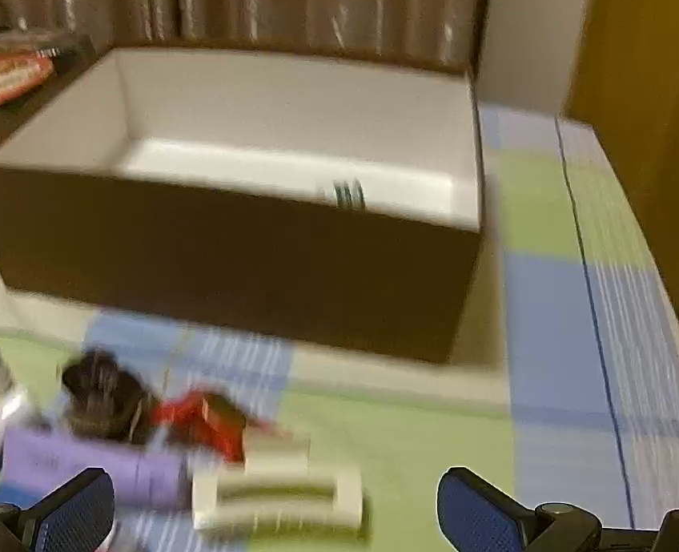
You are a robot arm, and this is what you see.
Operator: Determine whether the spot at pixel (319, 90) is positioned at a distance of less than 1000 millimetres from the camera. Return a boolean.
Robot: true
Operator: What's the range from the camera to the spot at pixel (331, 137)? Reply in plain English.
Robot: The spot at pixel (331, 137) appears at a camera distance of 56 centimetres.
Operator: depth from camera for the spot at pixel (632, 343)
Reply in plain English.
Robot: The distance between the lens and the spot at pixel (632, 343) is 42 centimetres.
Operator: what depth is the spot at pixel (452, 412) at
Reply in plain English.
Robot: From the viewpoint of this photo, the spot at pixel (452, 412) is 36 centimetres away.
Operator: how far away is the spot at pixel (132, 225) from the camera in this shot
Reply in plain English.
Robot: The spot at pixel (132, 225) has a depth from the camera of 35 centimetres.
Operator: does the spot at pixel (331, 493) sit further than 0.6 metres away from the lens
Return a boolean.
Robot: false
